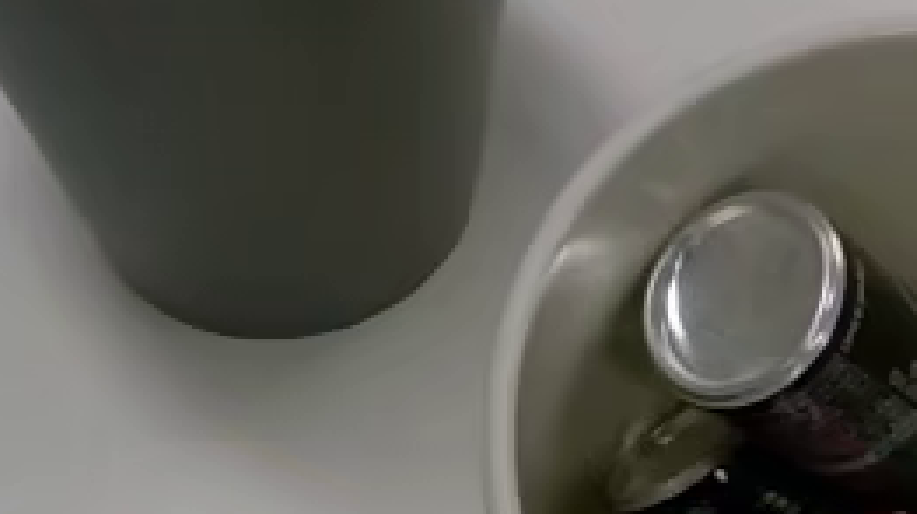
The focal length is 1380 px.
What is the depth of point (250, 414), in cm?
50.5
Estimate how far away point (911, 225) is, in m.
0.355
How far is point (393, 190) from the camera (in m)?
0.462
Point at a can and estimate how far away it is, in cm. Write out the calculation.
Position in the image: (771, 312)
Edges: (765, 441), (897, 283)
Span in pixels = √((897 − 765)² + (441 − 283)²) = 206 px
True span ≈ 5.0 cm
Depth = focal length × true span / span in pixels = 1380 × 5.0 / 206 = 33.5 cm
